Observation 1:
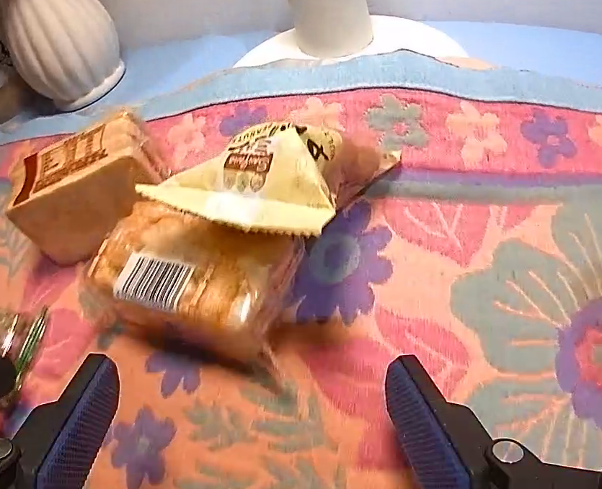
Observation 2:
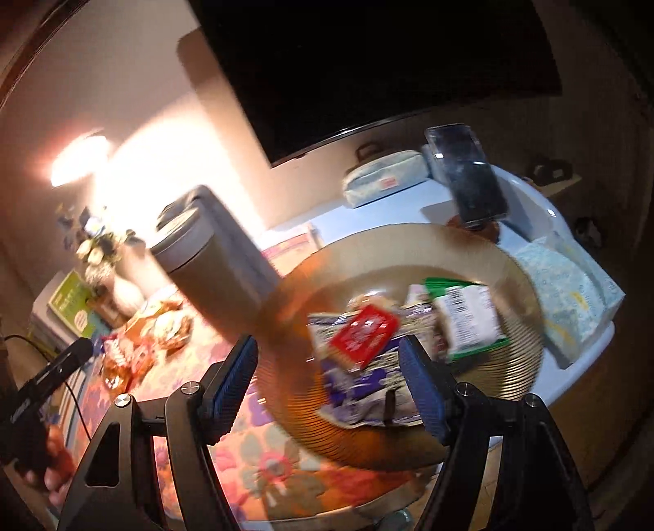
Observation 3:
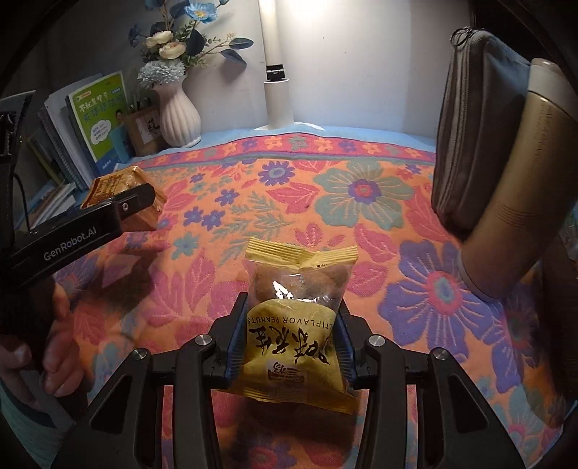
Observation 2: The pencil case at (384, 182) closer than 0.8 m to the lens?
Yes.
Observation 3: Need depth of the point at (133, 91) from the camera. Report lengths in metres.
0.385
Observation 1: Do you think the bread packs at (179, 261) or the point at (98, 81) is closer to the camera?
bread packs at (179, 261)
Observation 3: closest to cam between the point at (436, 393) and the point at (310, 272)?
point at (436, 393)
